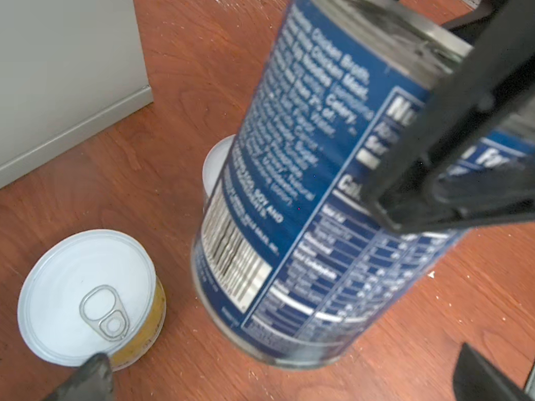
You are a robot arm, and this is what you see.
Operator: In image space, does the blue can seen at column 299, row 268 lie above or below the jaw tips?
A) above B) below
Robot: A
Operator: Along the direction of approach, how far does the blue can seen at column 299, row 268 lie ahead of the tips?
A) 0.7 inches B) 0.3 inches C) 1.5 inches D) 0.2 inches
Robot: A
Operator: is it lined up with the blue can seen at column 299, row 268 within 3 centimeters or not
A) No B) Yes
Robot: B
